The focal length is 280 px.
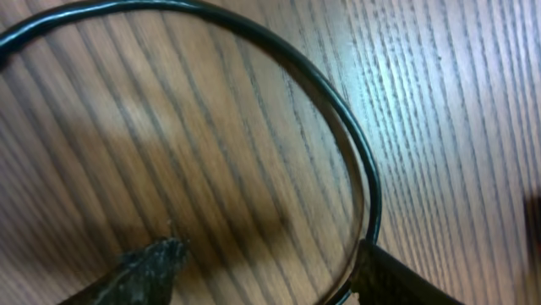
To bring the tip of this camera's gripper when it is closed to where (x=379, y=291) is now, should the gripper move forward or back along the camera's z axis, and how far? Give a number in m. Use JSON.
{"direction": "back", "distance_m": 0.018}

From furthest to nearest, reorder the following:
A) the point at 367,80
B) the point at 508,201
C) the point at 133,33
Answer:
the point at 508,201
the point at 367,80
the point at 133,33

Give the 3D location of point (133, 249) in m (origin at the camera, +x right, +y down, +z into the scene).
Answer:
(-0.052, 0.038, 0.105)

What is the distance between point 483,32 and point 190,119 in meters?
0.132

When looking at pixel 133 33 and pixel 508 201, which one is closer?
pixel 133 33

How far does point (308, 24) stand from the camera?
0.104 m

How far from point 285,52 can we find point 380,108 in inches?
1.90

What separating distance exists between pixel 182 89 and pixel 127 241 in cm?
6.1

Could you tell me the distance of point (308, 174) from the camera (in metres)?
0.115

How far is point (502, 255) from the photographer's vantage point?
0.497 feet

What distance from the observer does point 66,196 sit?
0.096 metres

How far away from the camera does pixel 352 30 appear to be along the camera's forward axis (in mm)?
108

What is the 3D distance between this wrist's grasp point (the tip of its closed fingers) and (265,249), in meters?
0.024

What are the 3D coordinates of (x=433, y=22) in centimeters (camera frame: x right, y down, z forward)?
(7.0, -5.4, 11.4)

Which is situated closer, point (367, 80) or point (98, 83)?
point (98, 83)

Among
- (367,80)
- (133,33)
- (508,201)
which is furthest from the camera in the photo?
(508,201)

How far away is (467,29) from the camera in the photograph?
11.9 centimetres

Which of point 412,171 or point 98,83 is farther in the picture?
point 412,171

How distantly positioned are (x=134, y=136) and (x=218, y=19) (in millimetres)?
51

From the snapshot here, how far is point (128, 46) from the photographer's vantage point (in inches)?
3.61

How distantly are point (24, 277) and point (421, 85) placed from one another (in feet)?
0.567

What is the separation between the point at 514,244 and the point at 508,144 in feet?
0.196

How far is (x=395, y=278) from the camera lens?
66mm

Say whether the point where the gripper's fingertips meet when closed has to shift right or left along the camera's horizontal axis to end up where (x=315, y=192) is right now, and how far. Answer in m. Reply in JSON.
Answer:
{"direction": "right", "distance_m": 0.021}

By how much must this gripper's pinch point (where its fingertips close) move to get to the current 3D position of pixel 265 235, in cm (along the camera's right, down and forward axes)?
(-0.1, 0.1, 2.2)

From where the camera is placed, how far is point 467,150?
0.430 ft

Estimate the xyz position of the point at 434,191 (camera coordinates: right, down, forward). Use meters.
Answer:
(0.080, 0.019, 0.132)
